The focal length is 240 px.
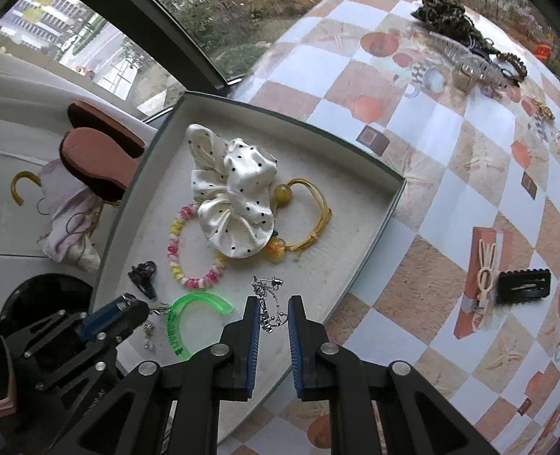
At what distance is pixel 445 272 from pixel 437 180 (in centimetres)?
7.4

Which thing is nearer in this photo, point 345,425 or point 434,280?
point 345,425

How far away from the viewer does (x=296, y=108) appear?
0.198 meters

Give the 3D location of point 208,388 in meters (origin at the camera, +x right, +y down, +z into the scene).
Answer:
(-0.020, 0.045, 0.053)

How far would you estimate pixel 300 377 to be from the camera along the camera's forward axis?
0.210 feet

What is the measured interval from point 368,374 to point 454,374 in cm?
15.9

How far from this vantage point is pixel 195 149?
0.163 metres

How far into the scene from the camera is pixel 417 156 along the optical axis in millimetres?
168

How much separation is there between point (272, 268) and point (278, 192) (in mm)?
58

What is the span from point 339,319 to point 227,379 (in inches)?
4.93

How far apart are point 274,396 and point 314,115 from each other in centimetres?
25.4

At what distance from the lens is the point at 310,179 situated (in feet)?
0.602

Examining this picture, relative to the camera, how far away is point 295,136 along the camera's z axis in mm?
177

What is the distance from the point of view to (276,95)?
20.5 centimetres

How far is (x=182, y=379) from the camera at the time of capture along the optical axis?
6.0cm

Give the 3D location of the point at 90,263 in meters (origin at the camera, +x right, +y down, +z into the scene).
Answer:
(-0.423, 0.072, 0.398)

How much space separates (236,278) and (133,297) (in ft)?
0.298

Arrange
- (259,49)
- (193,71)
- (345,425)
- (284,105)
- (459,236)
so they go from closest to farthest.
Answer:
(345,425)
(459,236)
(284,105)
(193,71)
(259,49)

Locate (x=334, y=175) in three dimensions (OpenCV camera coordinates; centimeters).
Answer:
(4.2, -4.1, 18.0)

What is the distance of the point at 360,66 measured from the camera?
0.188 meters

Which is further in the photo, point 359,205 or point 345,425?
point 359,205

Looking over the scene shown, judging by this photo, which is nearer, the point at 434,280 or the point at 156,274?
the point at 434,280

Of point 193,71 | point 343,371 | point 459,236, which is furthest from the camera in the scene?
point 193,71
